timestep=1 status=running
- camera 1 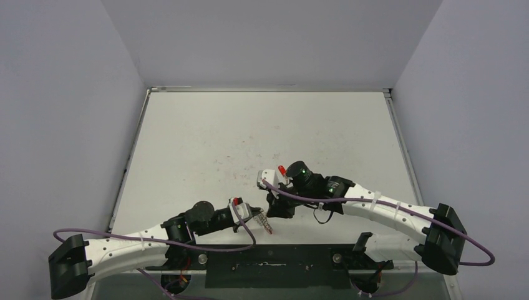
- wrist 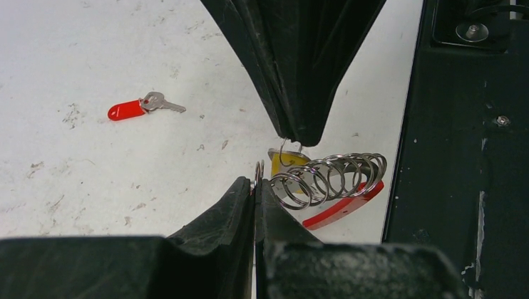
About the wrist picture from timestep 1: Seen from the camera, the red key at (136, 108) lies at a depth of 341 mm.
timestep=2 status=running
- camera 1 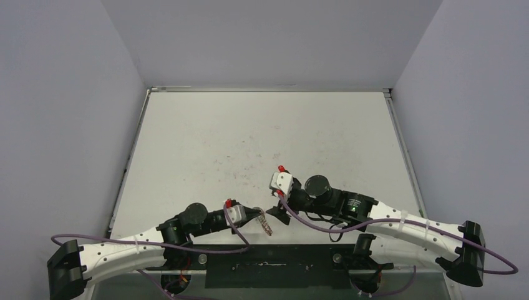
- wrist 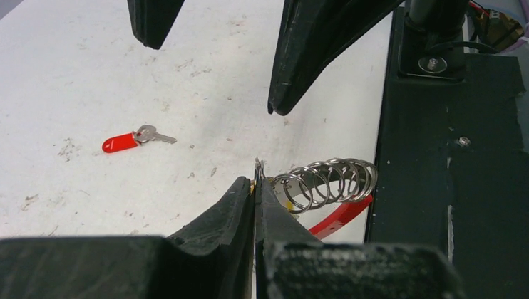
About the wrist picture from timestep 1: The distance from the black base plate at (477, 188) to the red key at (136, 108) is 336 mm.
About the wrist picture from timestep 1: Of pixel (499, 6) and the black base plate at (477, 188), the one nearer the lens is the black base plate at (477, 188).
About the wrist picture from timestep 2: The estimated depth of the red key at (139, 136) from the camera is 362 mm.
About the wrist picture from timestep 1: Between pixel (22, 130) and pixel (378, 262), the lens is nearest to pixel (378, 262).
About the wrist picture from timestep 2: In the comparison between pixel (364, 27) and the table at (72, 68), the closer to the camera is pixel (364, 27).
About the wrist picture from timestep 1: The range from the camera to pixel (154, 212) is 280 mm.
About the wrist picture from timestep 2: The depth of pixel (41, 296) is 29 mm.
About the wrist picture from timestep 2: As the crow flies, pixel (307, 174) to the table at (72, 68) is 463 mm.
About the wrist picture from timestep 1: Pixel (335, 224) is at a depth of 251 mm.
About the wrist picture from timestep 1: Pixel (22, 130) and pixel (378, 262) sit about 439 mm from each other.
